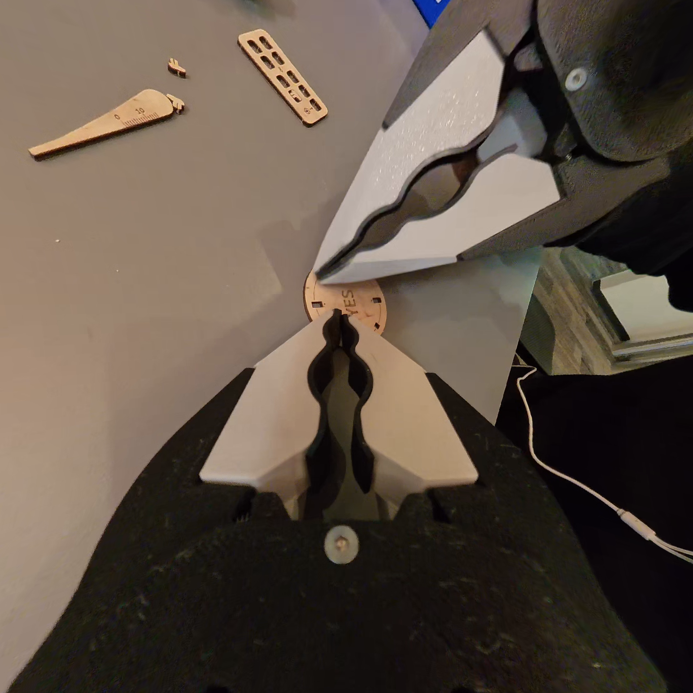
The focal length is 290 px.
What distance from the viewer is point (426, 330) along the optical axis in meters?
0.194

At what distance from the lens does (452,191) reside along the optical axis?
0.250 meters

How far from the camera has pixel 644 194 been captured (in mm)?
196

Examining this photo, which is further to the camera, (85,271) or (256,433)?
(85,271)

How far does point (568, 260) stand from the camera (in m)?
2.407

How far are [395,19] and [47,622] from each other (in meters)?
0.426

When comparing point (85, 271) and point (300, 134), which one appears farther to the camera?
point (300, 134)

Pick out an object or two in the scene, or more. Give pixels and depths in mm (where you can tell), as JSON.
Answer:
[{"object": "slotted strip", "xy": [283, 77], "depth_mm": 168}, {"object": "white cable", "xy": [562, 476]}, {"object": "tiny scrap", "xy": [176, 69], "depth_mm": 132}]

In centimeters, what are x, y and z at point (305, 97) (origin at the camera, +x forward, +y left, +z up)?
(17.7, 2.5, 15.1)

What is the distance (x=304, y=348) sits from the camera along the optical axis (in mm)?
107

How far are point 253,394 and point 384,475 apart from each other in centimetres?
4.4

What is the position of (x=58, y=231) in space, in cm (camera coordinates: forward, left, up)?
(10.0, 9.9, 3.9)

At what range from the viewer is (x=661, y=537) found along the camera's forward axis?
148mm

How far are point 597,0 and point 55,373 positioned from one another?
0.201 meters

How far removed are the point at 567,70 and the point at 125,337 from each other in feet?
0.567

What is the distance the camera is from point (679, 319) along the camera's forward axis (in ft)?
7.420

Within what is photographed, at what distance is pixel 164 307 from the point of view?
0.113 metres

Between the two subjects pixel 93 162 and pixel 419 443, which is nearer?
pixel 419 443
